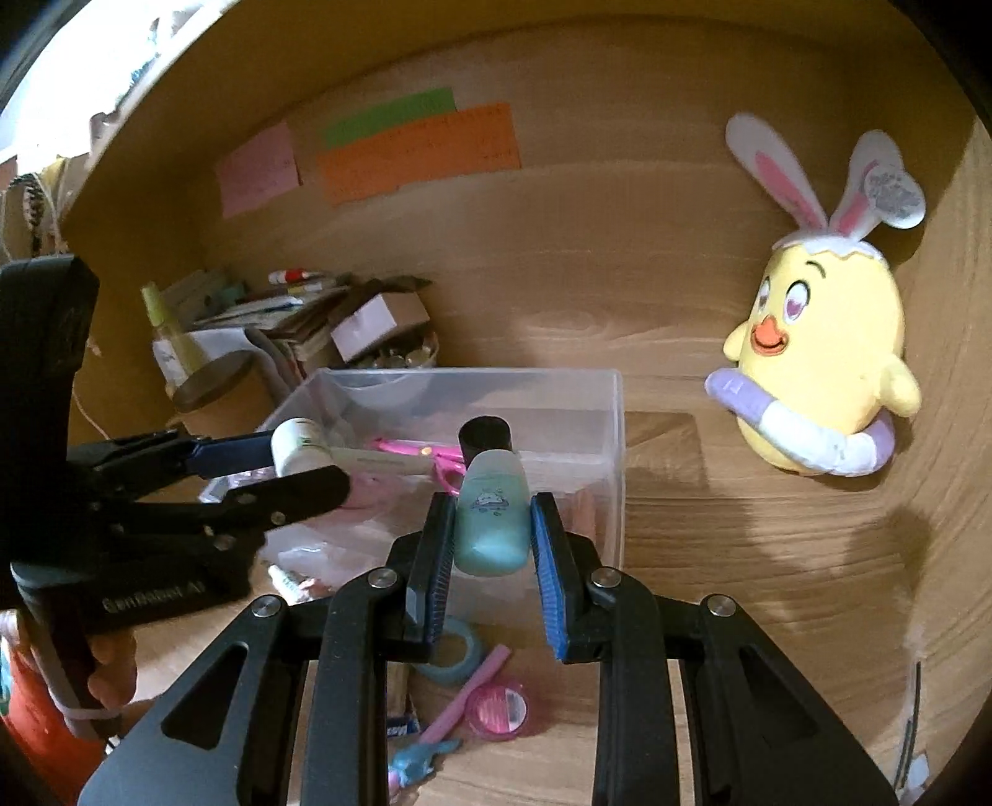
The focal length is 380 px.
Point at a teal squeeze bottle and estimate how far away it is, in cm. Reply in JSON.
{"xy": [493, 514], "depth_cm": 11.0}
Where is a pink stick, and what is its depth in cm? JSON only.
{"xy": [459, 706], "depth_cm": 14.9}
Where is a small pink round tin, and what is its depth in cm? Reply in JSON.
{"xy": [498, 707], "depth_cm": 14.5}
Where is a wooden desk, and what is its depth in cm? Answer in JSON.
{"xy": [713, 557], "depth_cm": 19.8}
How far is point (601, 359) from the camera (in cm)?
36.7
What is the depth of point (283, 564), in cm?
23.1
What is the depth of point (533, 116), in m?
0.248
